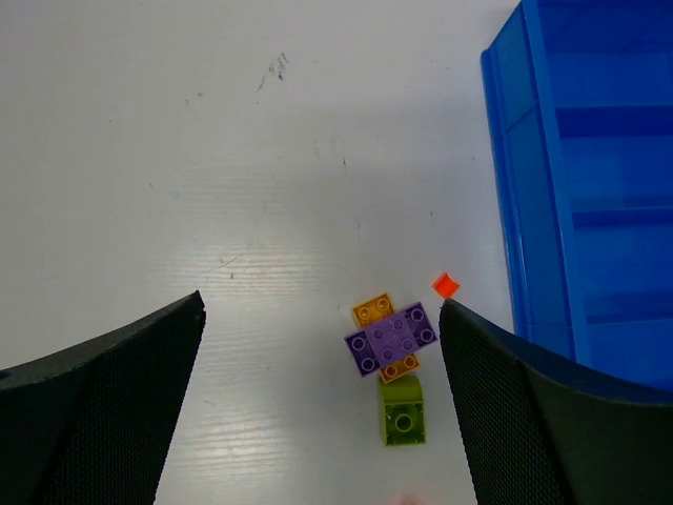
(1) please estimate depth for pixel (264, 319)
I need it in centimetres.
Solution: 33.2
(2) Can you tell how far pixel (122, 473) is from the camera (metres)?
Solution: 0.095
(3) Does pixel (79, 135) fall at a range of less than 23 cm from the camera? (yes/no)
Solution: No
